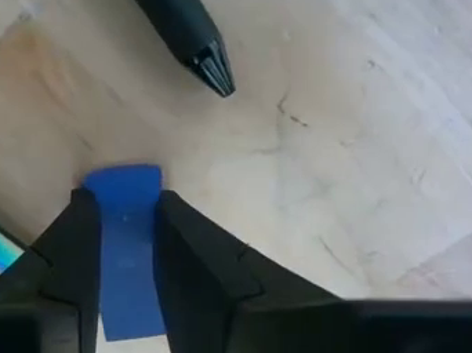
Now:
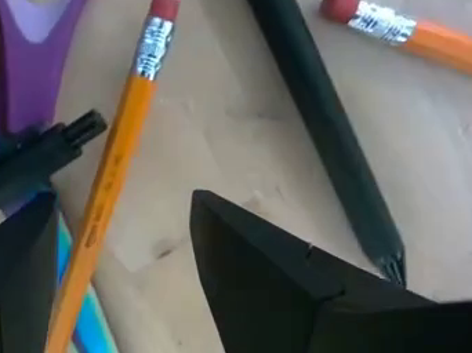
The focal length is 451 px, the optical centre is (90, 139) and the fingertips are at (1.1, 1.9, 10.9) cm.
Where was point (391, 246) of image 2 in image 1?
[203, 39]
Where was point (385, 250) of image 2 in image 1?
[196, 45]
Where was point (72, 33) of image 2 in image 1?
out of view
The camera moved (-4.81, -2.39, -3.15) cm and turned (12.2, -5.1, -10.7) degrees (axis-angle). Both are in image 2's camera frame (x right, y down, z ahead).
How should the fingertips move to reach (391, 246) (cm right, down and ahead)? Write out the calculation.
Same point in image 1: (203, 39)
Lens distortion: small
With the camera's turn undone = (203, 39) rotated by (-12.2, 5.1, 10.7) degrees = (252, 161)
Shift in x = 252 - 391 = -139 px
Pixels from centre = 252 - 90 = 162 px
Depth = (focal length · move right - pixels from centre · move ahead) / shift = (451 · (-4.81) - 162 · (-3.15)) / (-139) = (-2169.31 - (-510.3)) / (-139) = -1659.01 / (-139) = 11.9 cm
Right of the camera ≈ 8.1 cm
Down from the camera ≈ 2.9 cm
From the fingertips = (right, down, depth) - fingertips = (8.1, 2.9, 11.9) - (1.1, 1.9, 10.9) = (7.0, 1.0, 1.0) cm
Between the fingers? no
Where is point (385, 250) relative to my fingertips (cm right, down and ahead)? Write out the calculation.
Same point in image 1: (196, 45)
Lens distortion: small
With the camera's turn undone = (196, 45) rotated by (-12.2, 5.1, 10.7) degrees = (244, 166)
Shift in x = 244 - 385 = -141 px
Pixels from centre = 244 - 90 = 154 px
Depth = (focal length · move right - pixels from centre · move ahead) / shift = (451 · (-4.81) - 154 · (-3.15)) / (-141) = (-2169.31 - (-485.1)) / (-141) = -1684.21 / (-141) = 11.9 cm
Right of the camera = (x - centre x) · depth / focal length = (385 - 90) · 11.9 / 451 = 7.8 cm
Down from the camera = (y - centre y) · depth / focal length = (250 - 139) · 11.9 / 451 = 2.9 cm
From the fingertips = (right, down, depth) - fingertips = (7.8, 2.9, 11.9) - (1.1, 1.9, 10.9) = (6.7, 1.0, 1.0) cm
Between the fingers? no
